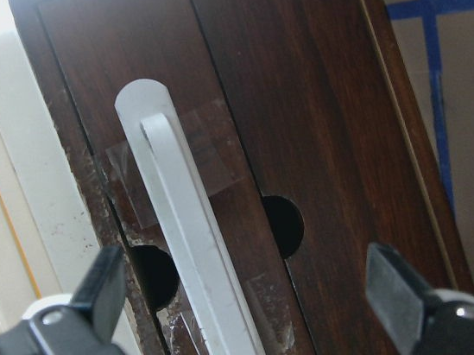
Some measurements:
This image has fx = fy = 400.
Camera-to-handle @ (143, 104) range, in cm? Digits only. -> 21.5
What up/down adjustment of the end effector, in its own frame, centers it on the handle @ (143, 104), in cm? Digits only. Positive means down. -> -4.8
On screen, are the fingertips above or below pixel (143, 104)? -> below
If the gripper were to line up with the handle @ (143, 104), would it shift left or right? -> left
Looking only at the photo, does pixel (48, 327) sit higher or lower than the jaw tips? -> lower
